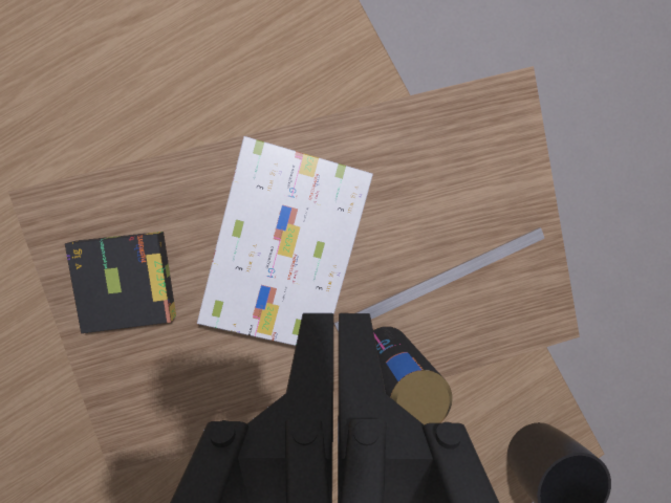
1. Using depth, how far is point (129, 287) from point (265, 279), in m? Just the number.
0.13
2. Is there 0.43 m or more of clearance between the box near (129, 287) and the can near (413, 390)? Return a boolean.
false
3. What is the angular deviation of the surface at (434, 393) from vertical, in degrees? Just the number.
90
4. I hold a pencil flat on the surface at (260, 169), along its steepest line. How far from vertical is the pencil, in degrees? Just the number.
90
